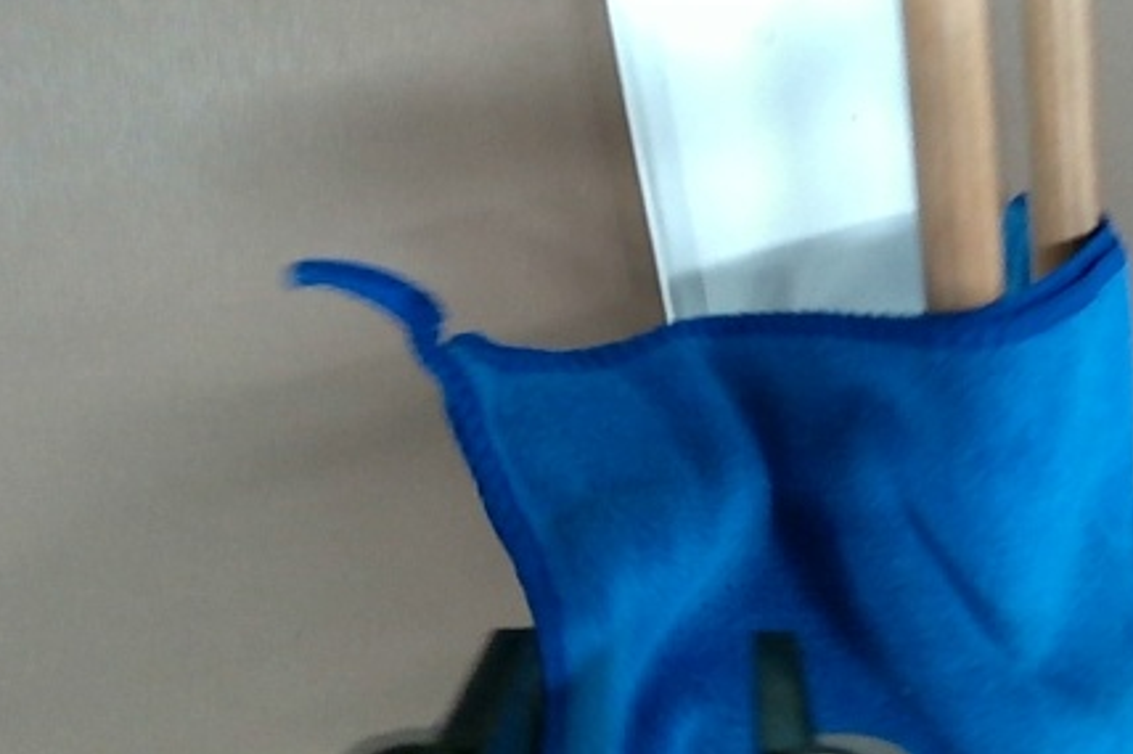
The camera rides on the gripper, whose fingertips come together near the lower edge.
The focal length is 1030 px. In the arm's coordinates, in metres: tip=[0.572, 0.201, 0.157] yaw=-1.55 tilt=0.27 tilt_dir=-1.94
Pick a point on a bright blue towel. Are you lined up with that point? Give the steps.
Bright blue towel: pixel (901, 490)
Spot straight below the gripper: (642, 732)
Error right in the image ≈ 0.056 m
Error up in the image ≈ 0.028 m
Image right, in the arm's axes = (cos(yaw), sin(yaw)) = (cos(-1.55), sin(-1.55)) = (0.021, -1.000)
Image up, in the arm's axes = (-sin(yaw), cos(yaw)) = (1.000, 0.021)
Move = error right × image right + error up × image up = 0.056 × (0.021, -1.000) + 0.028 × (1.000, 0.021) = (0.029, -0.055) m
New position = tip + move = (0.572, 0.201) + (0.029, -0.055) = (0.601, 0.146) m
Distance to move = √(0.029² + (-0.055)²) = 0.062 m
Lined up (within 0.02 m)? 0.062 ≥ 0.02, so no
